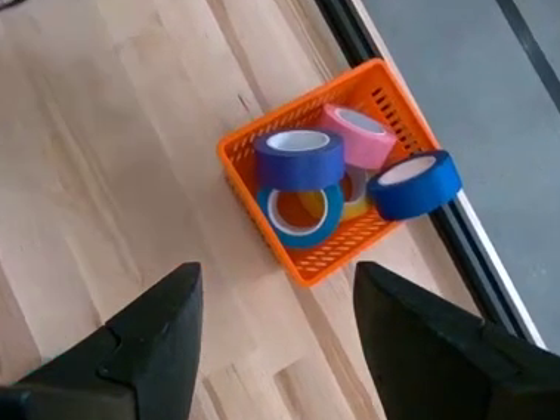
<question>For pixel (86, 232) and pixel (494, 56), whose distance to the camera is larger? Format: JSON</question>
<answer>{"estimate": "pixel (494, 56)"}</answer>
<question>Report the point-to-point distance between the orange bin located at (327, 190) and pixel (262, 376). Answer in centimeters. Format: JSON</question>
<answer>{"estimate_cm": 14.2}</answer>
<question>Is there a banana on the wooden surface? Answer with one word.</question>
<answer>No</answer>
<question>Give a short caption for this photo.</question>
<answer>Colorful tape rolls in a basket</answer>
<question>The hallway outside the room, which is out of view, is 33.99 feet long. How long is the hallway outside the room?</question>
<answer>The hallway is 33.99 feet long.</answer>
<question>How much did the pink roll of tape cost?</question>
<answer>I can't tell the price of the pink tape from the photo.</answer>
